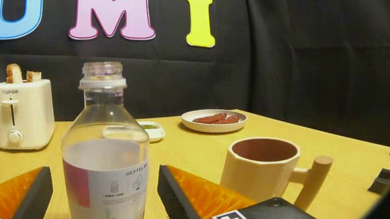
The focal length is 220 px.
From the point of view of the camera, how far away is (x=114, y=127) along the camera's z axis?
0.13 m

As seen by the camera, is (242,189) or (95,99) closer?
(95,99)

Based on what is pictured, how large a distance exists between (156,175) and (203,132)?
0.887 ft

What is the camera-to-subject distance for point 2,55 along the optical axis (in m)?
0.50

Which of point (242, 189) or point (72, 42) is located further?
point (72, 42)

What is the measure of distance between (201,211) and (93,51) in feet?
2.45

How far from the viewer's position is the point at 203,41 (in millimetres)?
960

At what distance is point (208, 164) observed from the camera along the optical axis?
41.0cm

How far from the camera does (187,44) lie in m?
0.91

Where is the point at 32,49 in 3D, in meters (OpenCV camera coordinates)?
(-0.536, -0.226, 0.560)

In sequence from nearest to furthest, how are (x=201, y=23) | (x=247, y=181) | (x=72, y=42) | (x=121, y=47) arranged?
(x=247, y=181), (x=72, y=42), (x=121, y=47), (x=201, y=23)

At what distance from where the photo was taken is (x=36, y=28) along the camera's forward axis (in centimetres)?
55.4

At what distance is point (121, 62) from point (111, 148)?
2.320ft

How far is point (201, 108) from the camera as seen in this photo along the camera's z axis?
3.331ft

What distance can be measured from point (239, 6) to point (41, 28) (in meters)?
1.00

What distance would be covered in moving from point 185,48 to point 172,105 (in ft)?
0.94

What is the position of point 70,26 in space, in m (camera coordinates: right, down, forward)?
(-0.420, -0.338, 0.622)

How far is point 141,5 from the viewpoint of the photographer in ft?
2.50

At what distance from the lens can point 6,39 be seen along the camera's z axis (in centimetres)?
50.1

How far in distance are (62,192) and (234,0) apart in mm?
1218

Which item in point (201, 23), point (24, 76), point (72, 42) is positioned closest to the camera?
point (24, 76)

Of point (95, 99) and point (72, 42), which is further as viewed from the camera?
point (72, 42)

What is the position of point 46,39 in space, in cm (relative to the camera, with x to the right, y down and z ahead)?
(-49.1, -27.1, 58.3)
